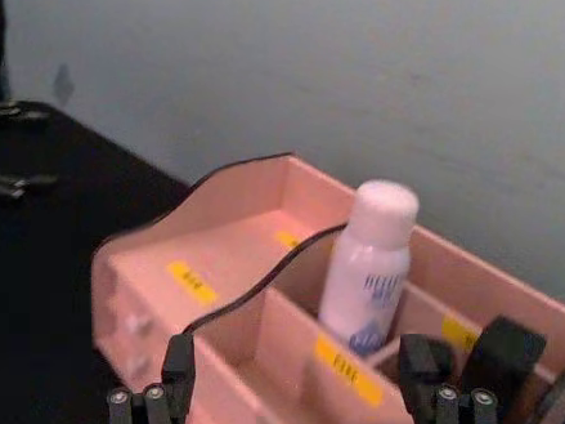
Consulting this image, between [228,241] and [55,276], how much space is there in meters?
0.181

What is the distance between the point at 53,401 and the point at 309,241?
211 millimetres

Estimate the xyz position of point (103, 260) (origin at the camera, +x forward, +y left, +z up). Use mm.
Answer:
(368, 130, -36)

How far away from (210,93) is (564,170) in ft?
1.288

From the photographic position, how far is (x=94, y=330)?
39.6 centimetres

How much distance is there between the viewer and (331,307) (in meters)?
0.306

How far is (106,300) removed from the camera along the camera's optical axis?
38.6 cm

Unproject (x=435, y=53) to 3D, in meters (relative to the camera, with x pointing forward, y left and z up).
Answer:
(0.416, -0.127, 0.132)

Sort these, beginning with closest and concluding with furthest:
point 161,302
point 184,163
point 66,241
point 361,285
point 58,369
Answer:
point 361,285
point 161,302
point 58,369
point 66,241
point 184,163

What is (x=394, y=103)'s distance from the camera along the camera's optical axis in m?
0.453

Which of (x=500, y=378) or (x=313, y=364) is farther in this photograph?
(x=313, y=364)

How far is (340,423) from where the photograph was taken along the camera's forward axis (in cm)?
30.3

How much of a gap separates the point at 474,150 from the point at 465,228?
0.231ft

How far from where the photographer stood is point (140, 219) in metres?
0.585

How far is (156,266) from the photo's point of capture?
1.211ft

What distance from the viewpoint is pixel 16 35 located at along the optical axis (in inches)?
35.25

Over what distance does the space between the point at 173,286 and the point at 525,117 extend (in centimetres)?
29.1

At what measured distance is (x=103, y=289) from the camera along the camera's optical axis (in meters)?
0.380

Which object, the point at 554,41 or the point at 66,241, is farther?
the point at 66,241

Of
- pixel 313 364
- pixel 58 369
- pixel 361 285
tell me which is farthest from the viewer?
pixel 58 369

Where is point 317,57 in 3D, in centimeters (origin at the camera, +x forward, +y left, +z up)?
(49.3, -3.4, 15.2)

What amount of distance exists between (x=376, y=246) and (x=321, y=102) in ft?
0.860

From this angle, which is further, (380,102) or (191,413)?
(380,102)
